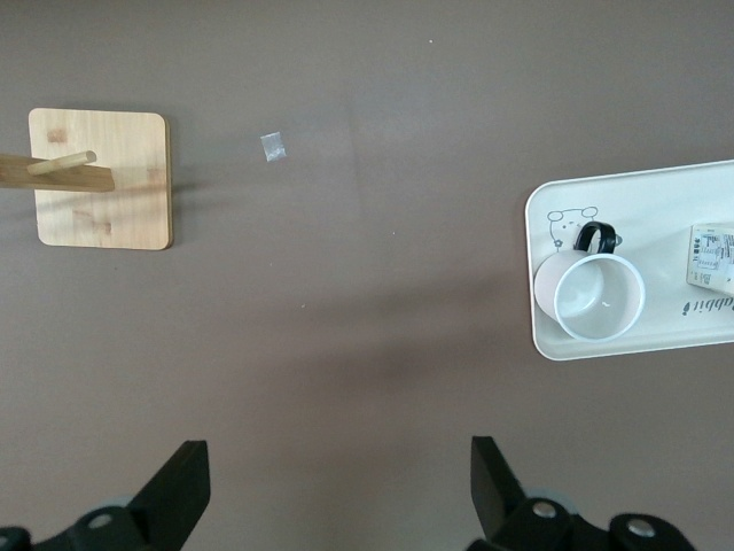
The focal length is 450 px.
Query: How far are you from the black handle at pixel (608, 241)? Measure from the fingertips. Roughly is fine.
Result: The gap from the gripper tips to the black handle at pixel (608, 241) is around 41 cm.
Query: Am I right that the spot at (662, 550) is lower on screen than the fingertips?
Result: Yes.
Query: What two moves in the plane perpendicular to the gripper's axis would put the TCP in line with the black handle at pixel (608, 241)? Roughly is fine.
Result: The sideways and vertical offset from the gripper's axis to the black handle at pixel (608, 241) is 26 cm right and 8 cm up.
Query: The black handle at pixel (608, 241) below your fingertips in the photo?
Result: No.
